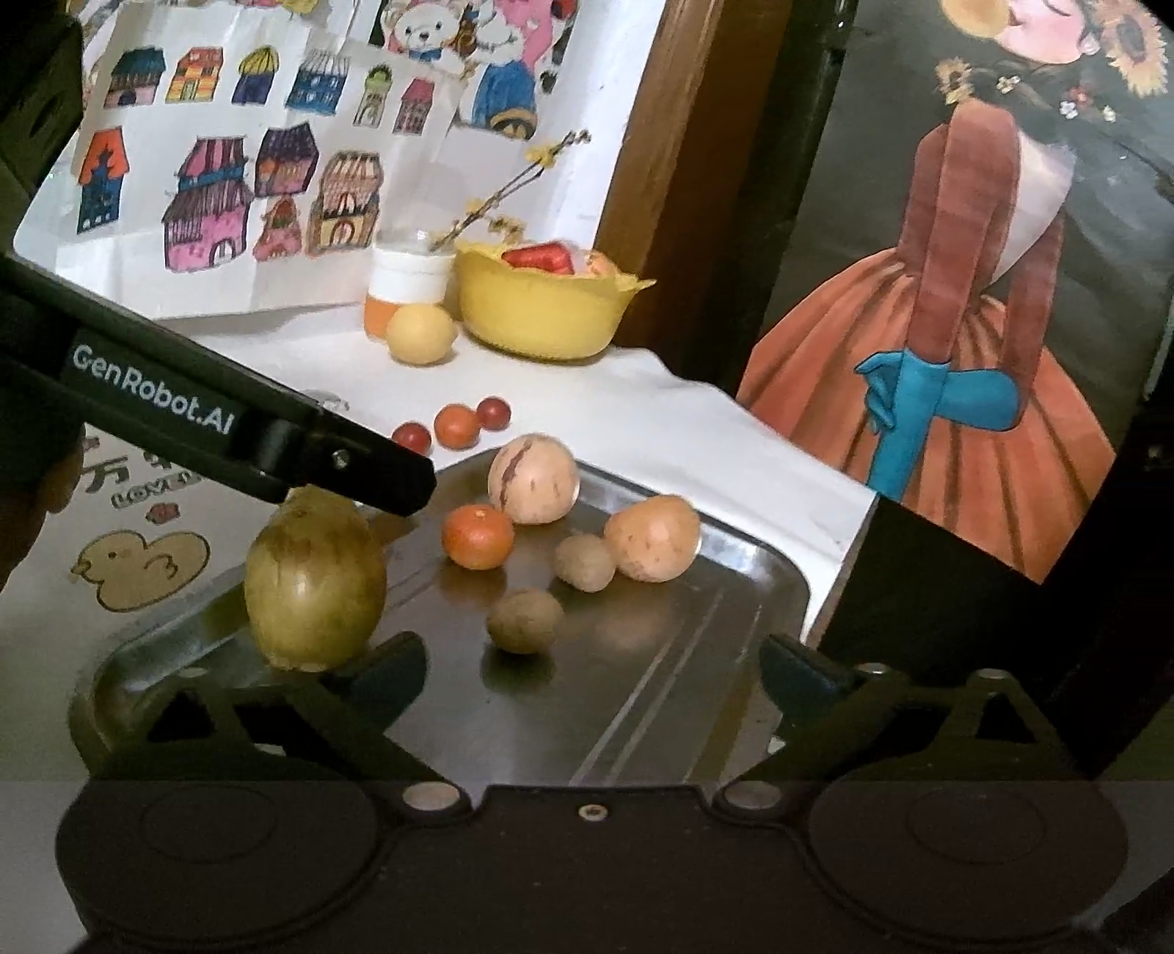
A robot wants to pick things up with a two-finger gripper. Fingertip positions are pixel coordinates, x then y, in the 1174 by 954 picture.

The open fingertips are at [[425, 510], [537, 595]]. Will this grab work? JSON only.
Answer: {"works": true}

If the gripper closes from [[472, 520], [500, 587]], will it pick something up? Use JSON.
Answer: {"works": true}

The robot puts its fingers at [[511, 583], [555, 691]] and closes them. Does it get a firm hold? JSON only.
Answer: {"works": true}

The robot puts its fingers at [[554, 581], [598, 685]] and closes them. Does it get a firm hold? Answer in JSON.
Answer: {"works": false, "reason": "slips"}

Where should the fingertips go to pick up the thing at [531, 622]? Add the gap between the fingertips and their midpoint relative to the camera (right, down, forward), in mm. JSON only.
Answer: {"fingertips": [[495, 583], [542, 695]], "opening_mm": 64, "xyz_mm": [-30, 51, 215]}

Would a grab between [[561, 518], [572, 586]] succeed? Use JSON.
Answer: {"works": false, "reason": "blocked"}

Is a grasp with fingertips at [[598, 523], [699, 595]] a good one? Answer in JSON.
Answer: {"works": true}

